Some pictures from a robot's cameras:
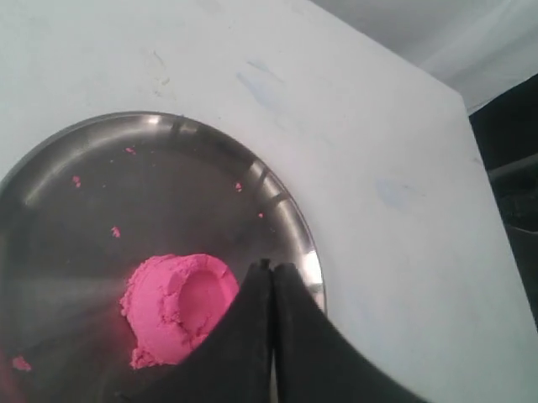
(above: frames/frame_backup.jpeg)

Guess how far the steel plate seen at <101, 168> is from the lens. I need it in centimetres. 29.9
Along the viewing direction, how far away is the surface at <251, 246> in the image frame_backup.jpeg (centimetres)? 35.9
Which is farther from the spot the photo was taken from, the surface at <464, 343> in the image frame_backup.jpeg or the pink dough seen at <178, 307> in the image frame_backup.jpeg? surface at <464, 343> in the image frame_backup.jpeg
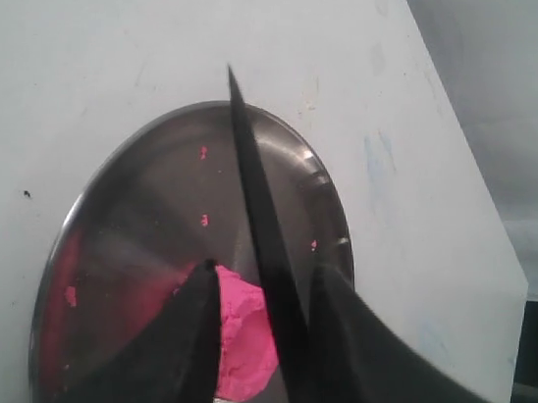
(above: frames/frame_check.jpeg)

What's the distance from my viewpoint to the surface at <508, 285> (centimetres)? 82.6
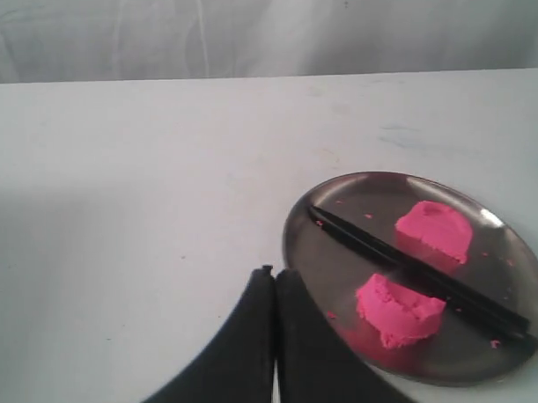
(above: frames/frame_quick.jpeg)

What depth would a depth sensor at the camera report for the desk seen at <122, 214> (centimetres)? 47.1
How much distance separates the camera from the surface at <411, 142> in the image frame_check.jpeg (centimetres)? 55.7
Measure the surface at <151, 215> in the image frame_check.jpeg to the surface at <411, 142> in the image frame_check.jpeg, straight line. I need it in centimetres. 37.3
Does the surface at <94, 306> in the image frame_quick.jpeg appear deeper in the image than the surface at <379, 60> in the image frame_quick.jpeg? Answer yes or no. no
